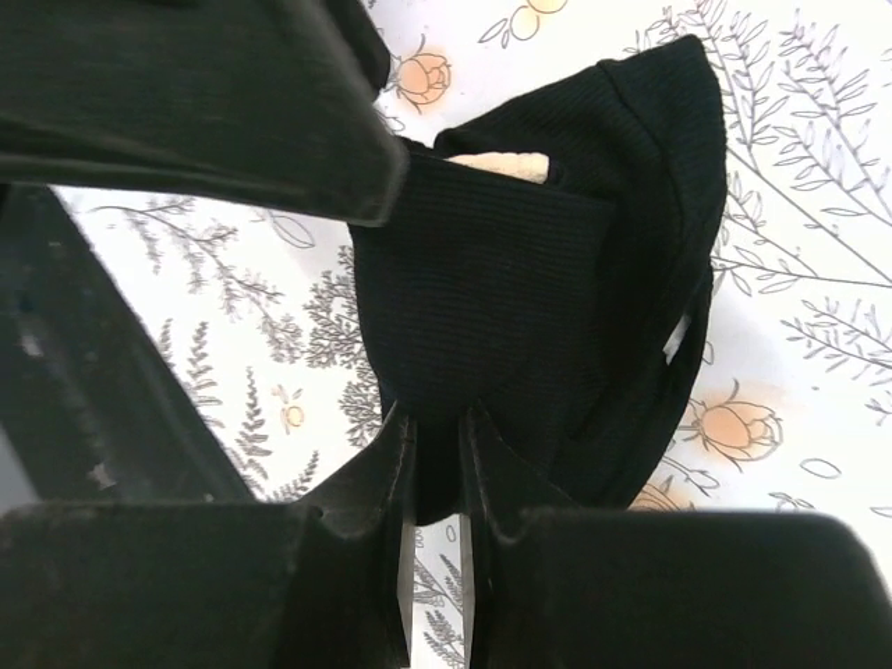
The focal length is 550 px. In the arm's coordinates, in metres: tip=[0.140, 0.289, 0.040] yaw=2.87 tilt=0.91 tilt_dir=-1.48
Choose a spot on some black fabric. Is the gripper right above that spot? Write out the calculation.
Black fabric: at (524, 298)
Going straight down, the gripper lands at: (478, 397)
Error right in the image ≈ 0.027 m
Error up in the image ≈ 0.029 m
Image right, in the arm's axes = (cos(yaw), sin(yaw)) = (cos(2.87), sin(2.87)) = (-0.963, 0.268)
Image up, in the arm's axes = (-sin(yaw), cos(yaw)) = (-0.268, -0.963)
Move = error right × image right + error up × image up = 0.027 × (-0.963, 0.268) + 0.029 × (-0.268, -0.963) = (-0.034, -0.021) m
New position = tip + move = (0.140, 0.289) + (-0.034, -0.021) = (0.106, 0.268) m
Length of the move = √((-0.034)² + (-0.021)²) = 0.040 m
Lined up (within 0.02 m)? 0.040 ≥ 0.02, so no
